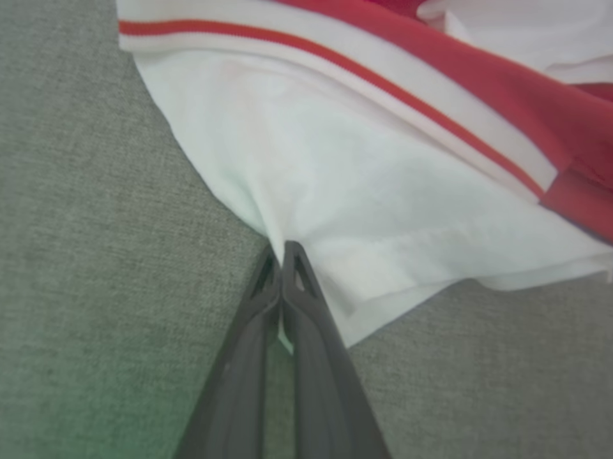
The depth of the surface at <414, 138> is 4.5in.
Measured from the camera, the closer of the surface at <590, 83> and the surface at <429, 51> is the surface at <429, 51>.
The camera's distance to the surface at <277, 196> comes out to 4.0in.
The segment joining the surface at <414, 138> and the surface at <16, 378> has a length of 5.6in.
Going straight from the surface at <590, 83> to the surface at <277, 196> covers 5.5in.
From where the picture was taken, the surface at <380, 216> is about 4.2in away.
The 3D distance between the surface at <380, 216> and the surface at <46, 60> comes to 4.9in.
